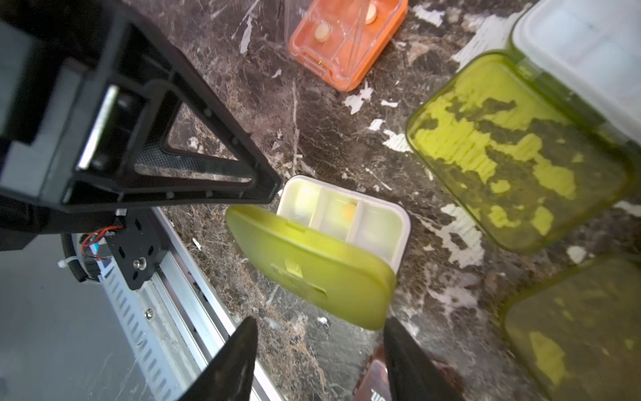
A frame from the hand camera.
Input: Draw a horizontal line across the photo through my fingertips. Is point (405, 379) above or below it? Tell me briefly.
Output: Point (405, 379) appears below the fingertips in the photo.
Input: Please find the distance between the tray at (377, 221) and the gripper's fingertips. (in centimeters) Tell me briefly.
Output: About 7.4 centimetres from the tray at (377, 221).
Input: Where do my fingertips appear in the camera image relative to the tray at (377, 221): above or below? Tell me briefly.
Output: In the camera image, the fingertips are below the tray at (377, 221).
